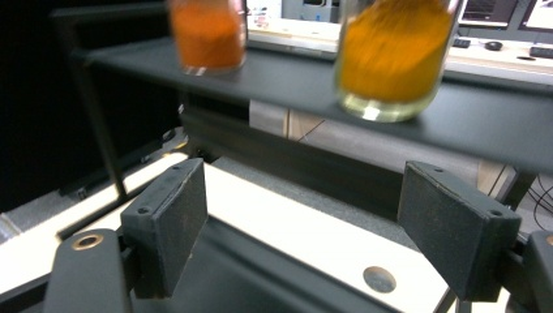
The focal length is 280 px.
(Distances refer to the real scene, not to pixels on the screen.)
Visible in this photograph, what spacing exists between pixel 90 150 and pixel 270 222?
1336 mm

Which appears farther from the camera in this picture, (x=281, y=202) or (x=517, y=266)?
(x=281, y=202)

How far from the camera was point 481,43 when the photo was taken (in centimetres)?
150.2

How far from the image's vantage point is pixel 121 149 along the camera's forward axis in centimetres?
160.7

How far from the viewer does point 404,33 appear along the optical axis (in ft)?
0.525

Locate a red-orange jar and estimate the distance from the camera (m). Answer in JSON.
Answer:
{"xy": [209, 33], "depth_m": 0.245}

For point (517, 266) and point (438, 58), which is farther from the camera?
point (438, 58)

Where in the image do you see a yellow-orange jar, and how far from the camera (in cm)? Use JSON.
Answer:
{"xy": [391, 59], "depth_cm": 16.8}

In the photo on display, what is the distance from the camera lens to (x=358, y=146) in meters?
2.055

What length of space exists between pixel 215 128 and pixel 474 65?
1380 mm

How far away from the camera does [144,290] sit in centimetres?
7.3

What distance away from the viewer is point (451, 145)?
0.537 ft

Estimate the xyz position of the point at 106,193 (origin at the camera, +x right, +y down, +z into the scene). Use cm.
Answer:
(-34.4, 7.5, 57.2)

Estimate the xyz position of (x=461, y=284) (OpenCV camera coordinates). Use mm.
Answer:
(49, 34, 75)

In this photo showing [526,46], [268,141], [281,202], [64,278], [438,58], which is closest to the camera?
[64,278]

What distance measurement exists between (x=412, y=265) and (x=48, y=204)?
5.875 feet

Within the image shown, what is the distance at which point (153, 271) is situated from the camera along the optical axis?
7.1 centimetres

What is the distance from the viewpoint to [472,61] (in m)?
1.277

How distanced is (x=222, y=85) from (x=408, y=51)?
0.140m
